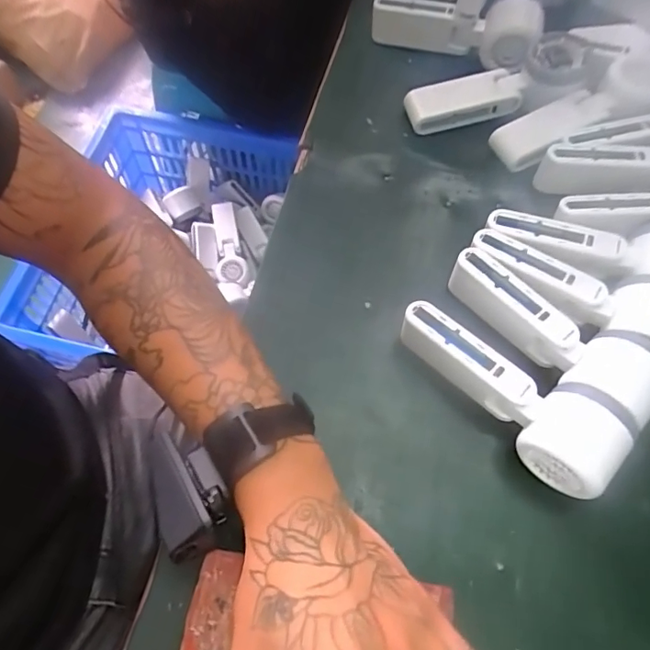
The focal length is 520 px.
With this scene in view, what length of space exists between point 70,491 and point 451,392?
0.296 m

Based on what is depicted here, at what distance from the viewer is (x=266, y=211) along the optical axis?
0.958m

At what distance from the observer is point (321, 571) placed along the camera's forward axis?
251 millimetres

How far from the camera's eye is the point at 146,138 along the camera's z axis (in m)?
0.911

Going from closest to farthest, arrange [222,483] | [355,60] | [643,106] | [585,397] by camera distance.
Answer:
[222,483] < [585,397] < [643,106] < [355,60]

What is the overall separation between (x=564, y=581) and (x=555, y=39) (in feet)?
1.387

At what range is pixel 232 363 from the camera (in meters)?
0.312

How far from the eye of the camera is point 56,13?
1.241 m

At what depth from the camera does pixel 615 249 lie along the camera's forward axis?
15.32 inches

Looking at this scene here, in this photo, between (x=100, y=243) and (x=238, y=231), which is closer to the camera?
(x=100, y=243)

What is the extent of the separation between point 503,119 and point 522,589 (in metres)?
0.381

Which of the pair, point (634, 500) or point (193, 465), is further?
point (634, 500)

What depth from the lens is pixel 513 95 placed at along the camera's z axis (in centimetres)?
45.8

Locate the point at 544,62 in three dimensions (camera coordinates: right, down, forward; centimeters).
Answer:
(19.1, -22.8, 45.3)

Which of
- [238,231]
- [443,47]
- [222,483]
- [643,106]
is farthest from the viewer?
[238,231]

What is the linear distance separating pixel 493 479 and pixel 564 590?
0.076 metres

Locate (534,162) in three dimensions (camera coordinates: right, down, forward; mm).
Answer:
(181, -141, 451)

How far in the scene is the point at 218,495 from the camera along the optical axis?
294mm

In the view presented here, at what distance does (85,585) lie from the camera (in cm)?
41.6

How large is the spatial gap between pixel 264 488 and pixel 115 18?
4.243ft

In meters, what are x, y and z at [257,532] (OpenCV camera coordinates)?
(-0.035, 0.107, 0.268)

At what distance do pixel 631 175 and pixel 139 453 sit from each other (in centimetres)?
49.5

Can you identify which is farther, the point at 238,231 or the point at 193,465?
the point at 238,231
